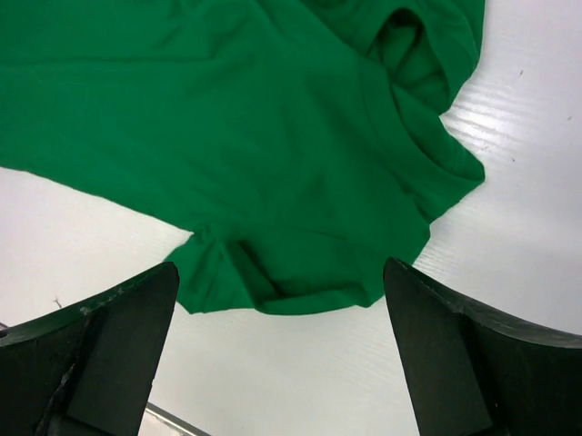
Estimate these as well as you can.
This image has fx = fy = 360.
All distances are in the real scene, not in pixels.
The estimated distance from the spot at column 539, row 268 to the spot at column 412, row 135 is 12.9 cm.
The estimated distance from the spot at column 245, row 422 to the spot at column 406, row 201 is 28.4 cm.
The estimated distance from the spot at column 486, row 277 to the spot at column 262, row 338 is 19.7 cm.
Between the spot at column 539, row 268 and the spot at column 262, row 338, the one that lies farther from the camera is the spot at column 262, row 338.
The distance from the camera to the spot at column 412, row 135 is 24.0 cm.
In the comparison between the spot at column 406, row 201 and the spot at column 75, row 238, the closer to the camera is the spot at column 406, row 201.
Of the spot at column 486, row 277 and the spot at column 245, row 422, the shallower in depth is the spot at column 486, row 277.
